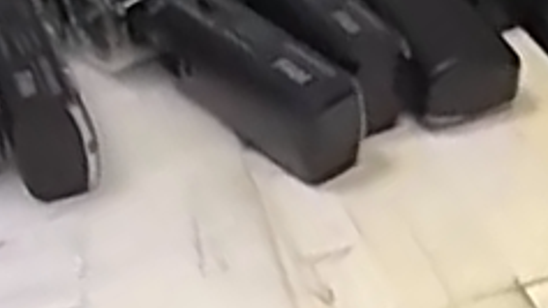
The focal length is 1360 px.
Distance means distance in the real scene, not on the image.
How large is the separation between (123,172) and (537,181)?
0.551 ft

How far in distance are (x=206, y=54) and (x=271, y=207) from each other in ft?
0.26

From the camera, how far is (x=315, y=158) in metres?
0.54

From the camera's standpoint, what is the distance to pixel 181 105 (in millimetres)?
594

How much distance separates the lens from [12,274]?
0.50 metres

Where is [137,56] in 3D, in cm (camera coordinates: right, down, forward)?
(-6.2, -4.4, 61.6)

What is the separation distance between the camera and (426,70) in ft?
1.84

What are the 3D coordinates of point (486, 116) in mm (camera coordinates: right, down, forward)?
(90, -16, 577)

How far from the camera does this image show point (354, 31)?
0.57m

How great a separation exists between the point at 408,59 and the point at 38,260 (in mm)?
173

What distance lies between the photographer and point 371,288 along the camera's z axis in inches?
19.44

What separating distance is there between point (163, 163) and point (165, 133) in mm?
25

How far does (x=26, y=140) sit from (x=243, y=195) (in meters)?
0.09

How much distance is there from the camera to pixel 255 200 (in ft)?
1.77

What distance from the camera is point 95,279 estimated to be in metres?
0.50

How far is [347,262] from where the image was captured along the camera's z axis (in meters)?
0.51

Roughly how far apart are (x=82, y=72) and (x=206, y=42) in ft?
0.21

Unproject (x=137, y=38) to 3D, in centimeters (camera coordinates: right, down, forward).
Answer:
(-6.1, -5.2, 61.2)
